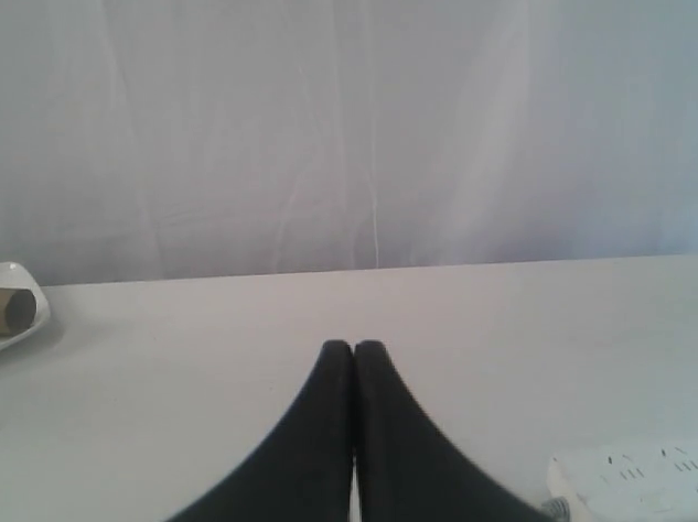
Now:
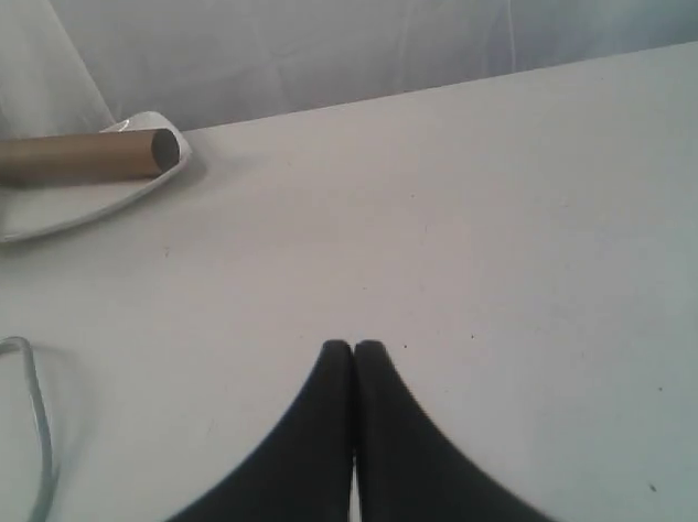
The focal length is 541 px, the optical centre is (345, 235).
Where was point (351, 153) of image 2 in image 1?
[219, 332]
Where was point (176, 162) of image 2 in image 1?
[31, 325]
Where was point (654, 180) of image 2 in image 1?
[480, 390]
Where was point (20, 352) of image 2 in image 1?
out of view
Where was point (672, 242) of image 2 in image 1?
[490, 455]
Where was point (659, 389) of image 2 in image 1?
out of view
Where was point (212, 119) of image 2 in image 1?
[80, 275]
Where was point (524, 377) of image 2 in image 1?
out of view
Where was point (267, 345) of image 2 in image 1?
out of view
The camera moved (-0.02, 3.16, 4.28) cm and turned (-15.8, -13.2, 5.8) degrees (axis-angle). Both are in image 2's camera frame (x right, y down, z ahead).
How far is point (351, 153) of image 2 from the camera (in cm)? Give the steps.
Match in image 1: (219, 332)
Lens distortion: small
Without the rotation = (219, 332) rotated by (15.8, 13.2, -5.8) degrees = (350, 186)
Disparity in y = 186 - 153 = 33 px
Pixels from centre = 186 - 235 = -49 px
Depth = (focal length * move down - pixels from centre * move ahead) / disparity = (541 * 3.16 - (-49) * 4.28) / 33 = (1709.56 - (-209.72)) / 33 = 1919.28 / 33 = 58.2 cm
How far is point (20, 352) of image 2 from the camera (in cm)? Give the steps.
Match in image 1: out of view, so can't triangulate
Depth ≈ 40.7 cm
